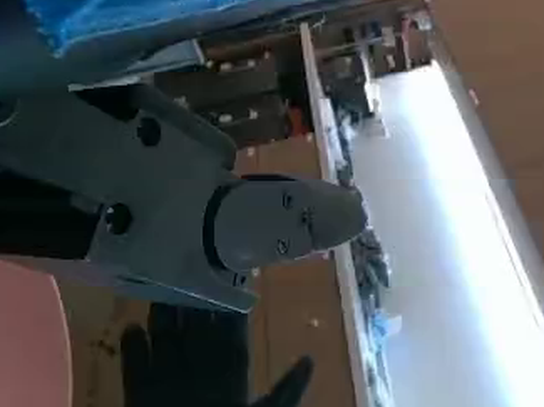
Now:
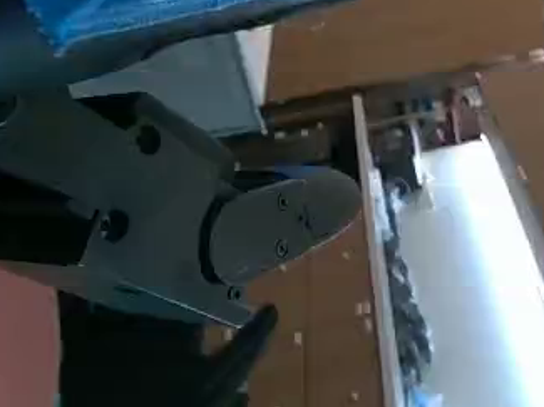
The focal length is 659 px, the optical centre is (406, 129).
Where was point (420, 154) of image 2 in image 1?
[371, 81]
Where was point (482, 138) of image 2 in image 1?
[433, 63]
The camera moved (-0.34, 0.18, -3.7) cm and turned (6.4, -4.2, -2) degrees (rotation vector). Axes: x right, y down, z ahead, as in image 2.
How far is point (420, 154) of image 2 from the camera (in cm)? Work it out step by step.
Match in image 1: (371, 81)
Lens distortion: small
Corrected for the turn = (371, 81) rotated by (-6.4, 4.2, 2) degrees = (420, 154)
Shift in x = 420 - 420 = 0 px, too small to triangulate
Depth ≈ 361.4 cm
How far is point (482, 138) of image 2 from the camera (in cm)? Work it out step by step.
Match in image 1: (433, 63)
Lens distortion: small
Corrected for the turn = (433, 63) rotated by (-6.4, 4.2, 2) degrees = (482, 139)
Shift in y = 139 - 138 = 1 px, too small to triangulate
Depth ≈ 363.1 cm
